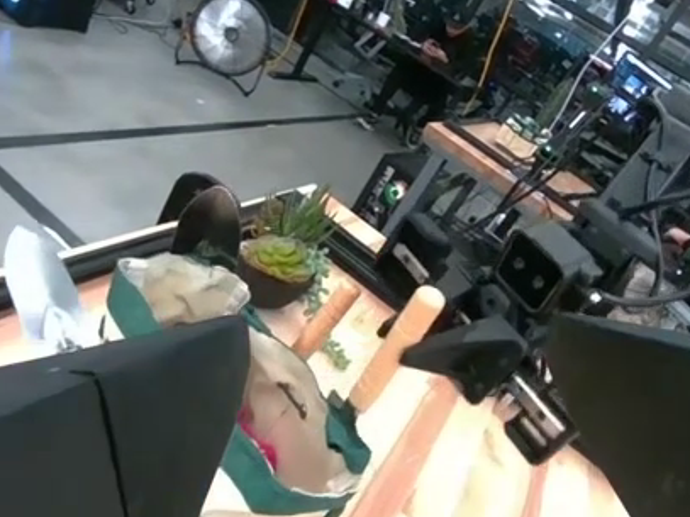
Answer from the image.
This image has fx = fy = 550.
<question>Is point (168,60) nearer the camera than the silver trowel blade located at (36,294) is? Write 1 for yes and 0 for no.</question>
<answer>0</answer>
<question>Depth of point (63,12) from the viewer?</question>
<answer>300 cm, roughly.</answer>
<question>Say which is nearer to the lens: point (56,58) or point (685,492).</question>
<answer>Point (685,492), I think.</answer>
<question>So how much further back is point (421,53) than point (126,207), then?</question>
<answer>About 156 cm further away.</answer>
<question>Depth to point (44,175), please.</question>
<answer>I'd say 200 cm.</answer>
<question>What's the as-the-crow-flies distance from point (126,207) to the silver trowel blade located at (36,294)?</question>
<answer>It comes to 188 cm.</answer>
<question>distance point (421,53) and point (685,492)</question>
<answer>It's about 386 cm.</answer>
